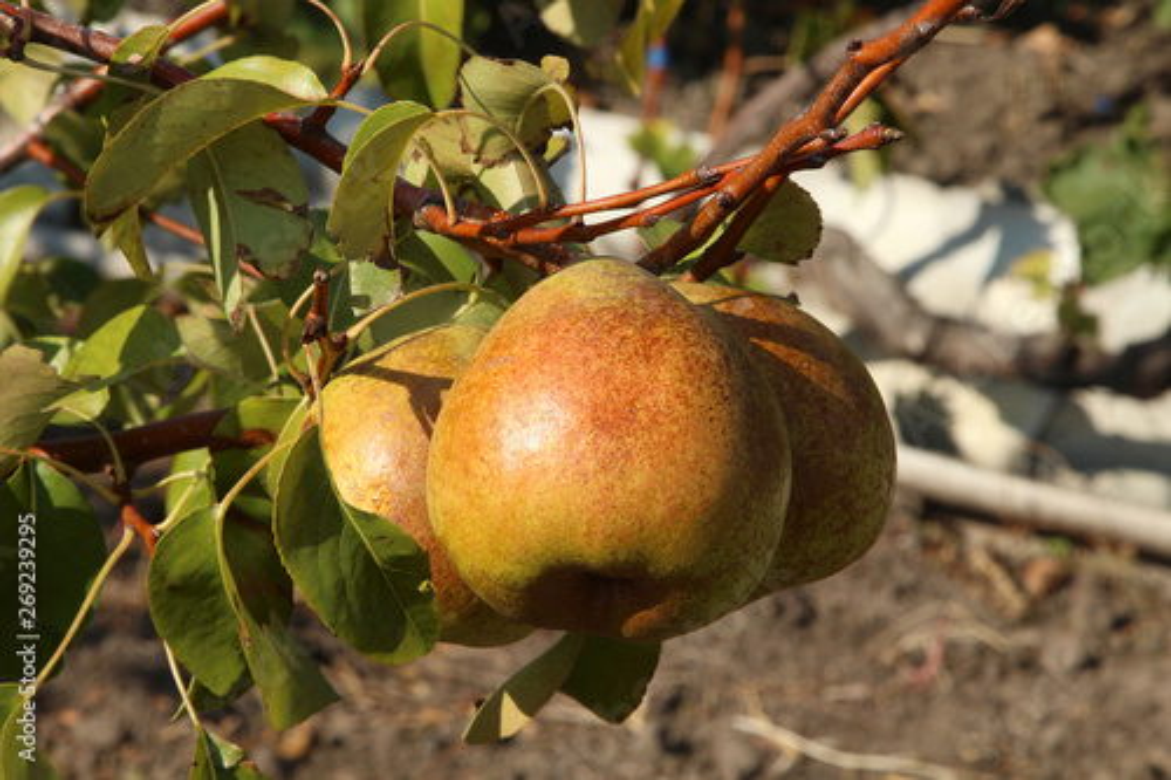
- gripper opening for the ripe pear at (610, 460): 3.2 inches.
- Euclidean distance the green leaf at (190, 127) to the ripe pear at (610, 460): 5.2 inches.
